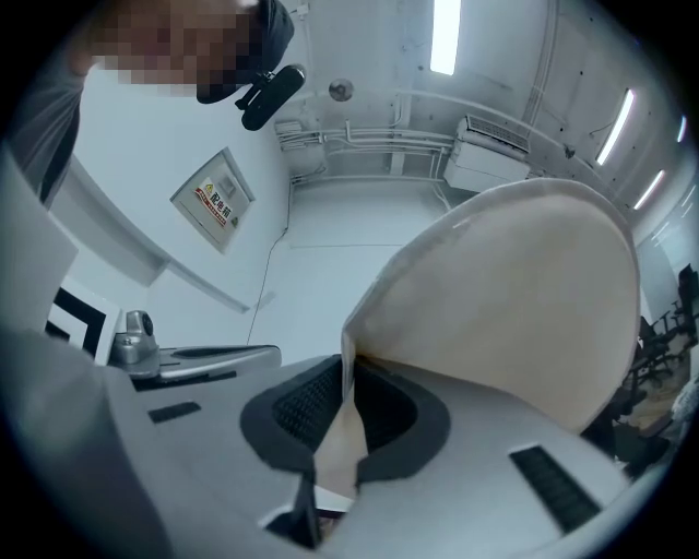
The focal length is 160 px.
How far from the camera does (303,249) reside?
4.612 feet

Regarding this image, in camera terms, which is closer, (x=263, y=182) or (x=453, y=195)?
(x=263, y=182)

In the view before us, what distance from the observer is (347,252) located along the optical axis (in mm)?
1359

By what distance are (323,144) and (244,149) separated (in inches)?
32.46

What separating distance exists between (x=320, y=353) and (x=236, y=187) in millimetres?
1249

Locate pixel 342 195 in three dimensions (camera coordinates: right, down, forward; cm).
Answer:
(-7.1, -89.1, 169.6)

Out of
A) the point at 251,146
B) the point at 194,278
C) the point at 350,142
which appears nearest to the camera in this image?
the point at 194,278

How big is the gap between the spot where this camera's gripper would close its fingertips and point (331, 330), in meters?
1.015

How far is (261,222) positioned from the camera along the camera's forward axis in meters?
1.188

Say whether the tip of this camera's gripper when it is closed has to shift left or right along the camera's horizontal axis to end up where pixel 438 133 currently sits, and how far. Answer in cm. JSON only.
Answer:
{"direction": "right", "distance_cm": 89.9}

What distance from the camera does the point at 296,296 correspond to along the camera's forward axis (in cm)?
120.3

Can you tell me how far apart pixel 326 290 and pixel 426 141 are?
68.92 inches

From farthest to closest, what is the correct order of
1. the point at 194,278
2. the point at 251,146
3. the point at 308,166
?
the point at 308,166, the point at 251,146, the point at 194,278

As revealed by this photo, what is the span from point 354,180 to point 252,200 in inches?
45.34

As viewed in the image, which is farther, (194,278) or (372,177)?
(372,177)

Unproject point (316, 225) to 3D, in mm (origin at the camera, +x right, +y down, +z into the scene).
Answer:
(-314, -498, 1526)

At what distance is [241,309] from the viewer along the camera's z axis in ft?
3.394

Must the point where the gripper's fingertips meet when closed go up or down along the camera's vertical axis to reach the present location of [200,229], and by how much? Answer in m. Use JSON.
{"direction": "up", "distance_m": 0.302}

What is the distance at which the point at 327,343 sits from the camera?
1.028m

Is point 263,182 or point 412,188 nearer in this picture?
point 263,182

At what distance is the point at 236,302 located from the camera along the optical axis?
94.7 centimetres

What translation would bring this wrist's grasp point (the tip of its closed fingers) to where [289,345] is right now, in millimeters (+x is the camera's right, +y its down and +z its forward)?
(-391, 410, 925)

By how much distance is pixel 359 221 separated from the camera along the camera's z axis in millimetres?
1515

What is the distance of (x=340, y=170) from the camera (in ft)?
5.692

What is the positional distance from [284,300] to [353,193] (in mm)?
1327

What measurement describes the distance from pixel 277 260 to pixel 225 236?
505 millimetres

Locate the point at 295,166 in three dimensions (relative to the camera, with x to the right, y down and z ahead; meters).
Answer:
(-0.592, -1.229, 1.579)
